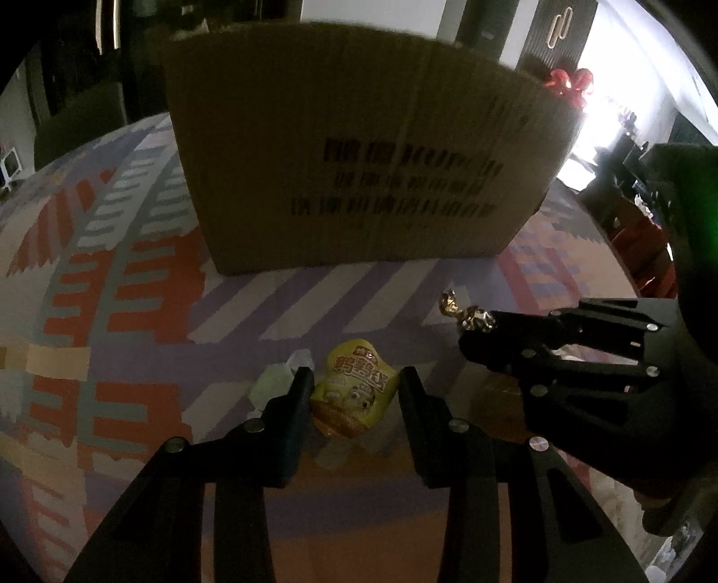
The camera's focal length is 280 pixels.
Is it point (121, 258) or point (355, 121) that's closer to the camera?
Point (355, 121).
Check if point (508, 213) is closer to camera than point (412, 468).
No.
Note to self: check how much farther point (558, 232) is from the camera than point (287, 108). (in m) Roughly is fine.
~0.19 m.
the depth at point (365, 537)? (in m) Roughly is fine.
~0.10 m.
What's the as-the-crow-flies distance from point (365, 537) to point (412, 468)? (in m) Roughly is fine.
~0.05 m.
